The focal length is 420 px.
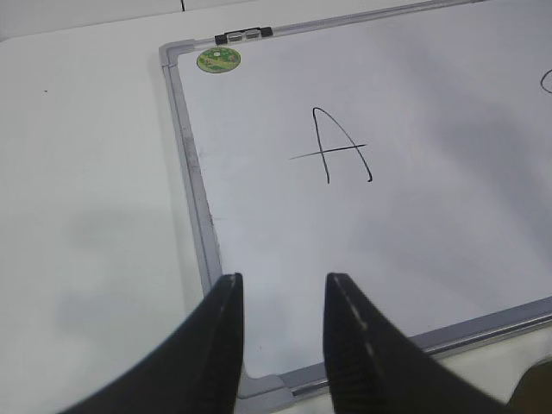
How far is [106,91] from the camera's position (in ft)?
1.685

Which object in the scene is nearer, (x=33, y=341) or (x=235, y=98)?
(x=33, y=341)

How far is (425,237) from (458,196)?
0.063 m

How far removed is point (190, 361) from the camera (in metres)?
0.075

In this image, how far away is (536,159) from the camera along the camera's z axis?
1.509 feet

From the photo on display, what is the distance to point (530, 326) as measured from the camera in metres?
0.353

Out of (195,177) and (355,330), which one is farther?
(195,177)

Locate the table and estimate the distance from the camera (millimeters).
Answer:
(87, 241), 389 millimeters

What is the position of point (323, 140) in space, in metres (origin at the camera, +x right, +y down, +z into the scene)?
(0.050, -0.062, 0.478)

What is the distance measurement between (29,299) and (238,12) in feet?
1.564

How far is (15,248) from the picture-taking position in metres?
0.380

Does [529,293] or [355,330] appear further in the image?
[529,293]

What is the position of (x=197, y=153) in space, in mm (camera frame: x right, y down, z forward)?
(-88, -44, 455)

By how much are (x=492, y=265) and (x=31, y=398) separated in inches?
15.23

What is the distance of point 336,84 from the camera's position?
1.740 feet

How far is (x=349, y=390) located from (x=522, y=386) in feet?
1.021

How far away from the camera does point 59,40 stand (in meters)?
0.571

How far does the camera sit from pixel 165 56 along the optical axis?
0.554m
